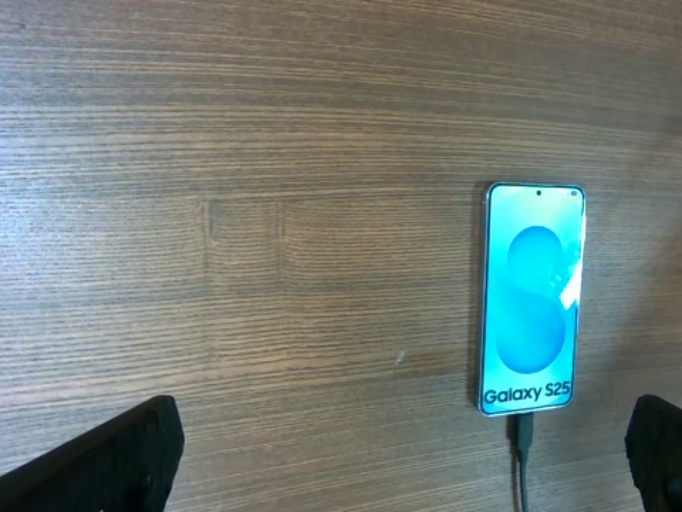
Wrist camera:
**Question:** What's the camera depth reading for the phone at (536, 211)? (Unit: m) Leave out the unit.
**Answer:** 0.287

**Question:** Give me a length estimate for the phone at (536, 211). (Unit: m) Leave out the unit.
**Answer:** 0.146

